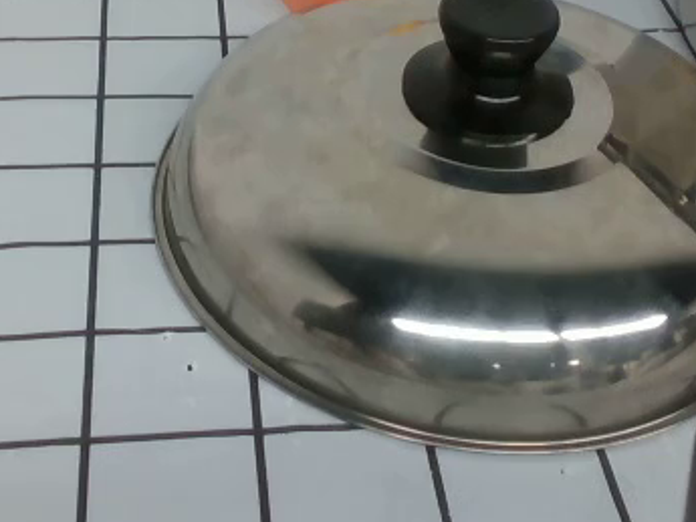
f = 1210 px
For this image, determine the depth of the black knob at pixel <497, 33>. (in meters) Answer in a sentence. If something is missing from the image, reply "null".
Answer:
The black knob at pixel <497, 33> sits 0.350 m from the camera.
